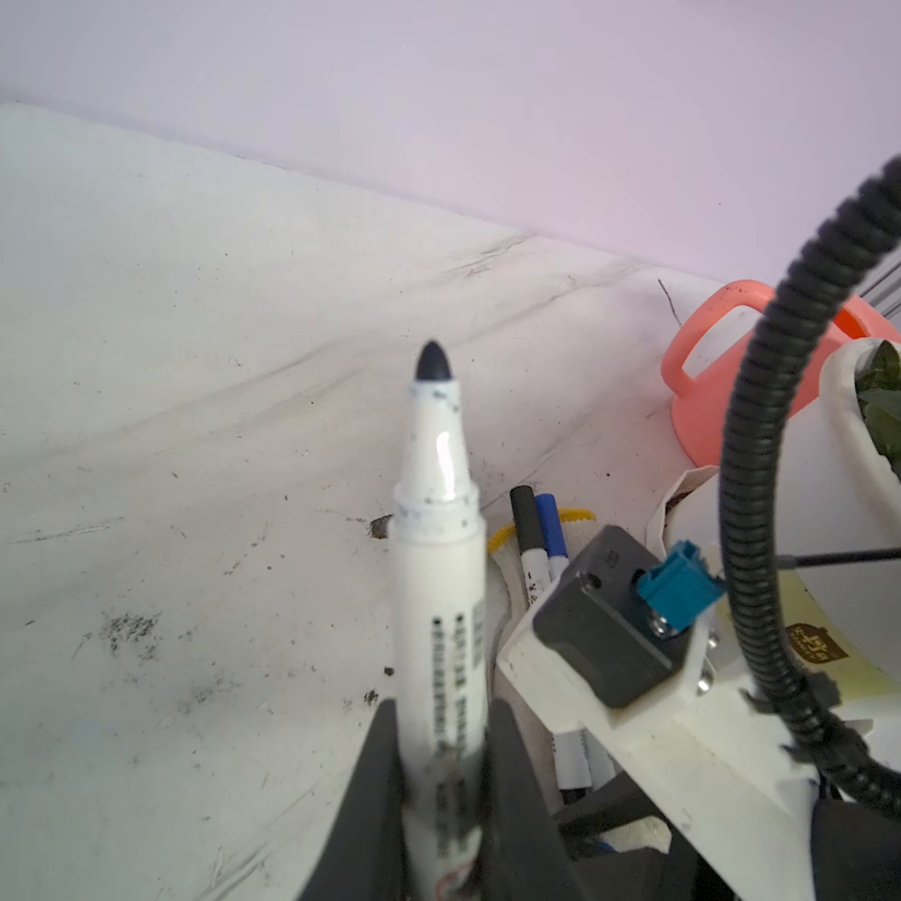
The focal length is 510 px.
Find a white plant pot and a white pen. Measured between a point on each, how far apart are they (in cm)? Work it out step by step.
White plant pot: pixel (843, 501), depth ≈ 20.1 cm
White pen: pixel (438, 527), depth ≈ 6.1 cm
Offset across the image ≈ 15.9 cm
Depth offset = 20.1 - 6.1 = 14.0 cm
Total distance = √(offset across the image² + depth offset²) = √(15.9² + 14.0²) = 21.2 cm
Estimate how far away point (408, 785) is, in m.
0.068
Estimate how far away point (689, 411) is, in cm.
38.2
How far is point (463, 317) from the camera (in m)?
0.366
